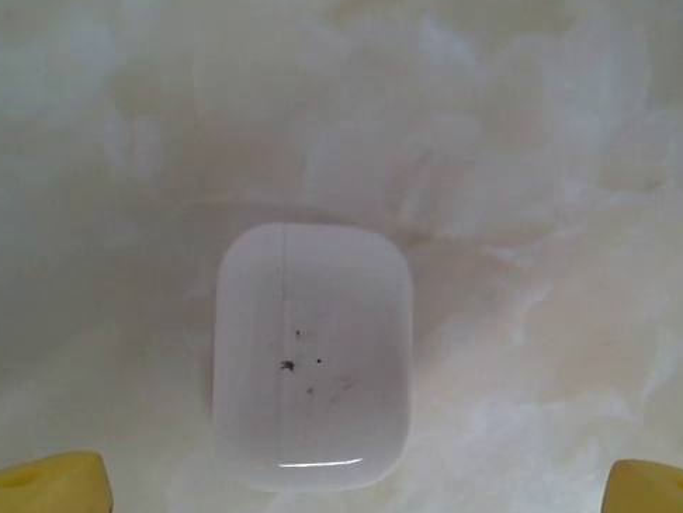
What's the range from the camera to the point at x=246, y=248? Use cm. 12.3 cm
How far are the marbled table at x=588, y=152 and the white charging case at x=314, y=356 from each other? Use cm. 9.2 cm
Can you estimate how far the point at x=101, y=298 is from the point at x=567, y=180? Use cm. 12.2 cm
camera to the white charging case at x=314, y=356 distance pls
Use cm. 11.7 cm
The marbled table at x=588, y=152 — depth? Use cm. 14.8 cm
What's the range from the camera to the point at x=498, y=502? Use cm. 13.8 cm
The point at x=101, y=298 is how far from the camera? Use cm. 13.2 cm
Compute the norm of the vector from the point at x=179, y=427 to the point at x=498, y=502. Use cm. 8.3 cm
